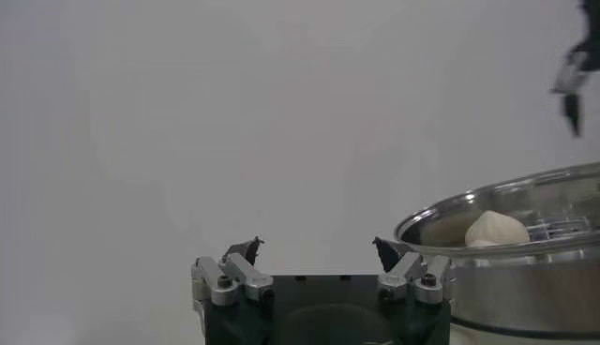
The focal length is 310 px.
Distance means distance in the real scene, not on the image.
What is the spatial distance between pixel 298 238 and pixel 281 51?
38.6 cm

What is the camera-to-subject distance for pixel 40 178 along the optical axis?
585 millimetres

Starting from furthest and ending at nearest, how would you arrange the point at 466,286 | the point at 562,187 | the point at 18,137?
the point at 18,137, the point at 562,187, the point at 466,286

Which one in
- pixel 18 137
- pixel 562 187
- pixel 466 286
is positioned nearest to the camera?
pixel 466 286

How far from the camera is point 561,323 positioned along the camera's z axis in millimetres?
217

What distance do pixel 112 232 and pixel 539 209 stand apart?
2.368 feet

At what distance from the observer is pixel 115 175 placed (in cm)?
59.9

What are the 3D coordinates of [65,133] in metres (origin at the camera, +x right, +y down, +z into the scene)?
(-0.456, -0.078, 0.589)

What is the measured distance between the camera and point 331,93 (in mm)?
640

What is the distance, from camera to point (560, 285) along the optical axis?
21.5cm

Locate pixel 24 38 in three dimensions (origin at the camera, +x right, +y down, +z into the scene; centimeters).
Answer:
(-52.7, -25.6, 58.2)

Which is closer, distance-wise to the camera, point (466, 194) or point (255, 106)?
point (466, 194)

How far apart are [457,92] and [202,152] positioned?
1.800 ft

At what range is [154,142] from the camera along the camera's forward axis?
60.6cm

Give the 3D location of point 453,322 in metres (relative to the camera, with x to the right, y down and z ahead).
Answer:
(0.137, 0.133, 0.275)

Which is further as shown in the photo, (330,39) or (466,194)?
(330,39)

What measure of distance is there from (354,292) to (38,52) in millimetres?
740

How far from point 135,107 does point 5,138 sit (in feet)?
0.80

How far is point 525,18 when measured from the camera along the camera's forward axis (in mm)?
670

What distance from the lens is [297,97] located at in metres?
0.63

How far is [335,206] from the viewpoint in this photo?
0.64 meters

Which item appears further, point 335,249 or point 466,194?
point 335,249

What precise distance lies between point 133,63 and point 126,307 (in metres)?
0.48
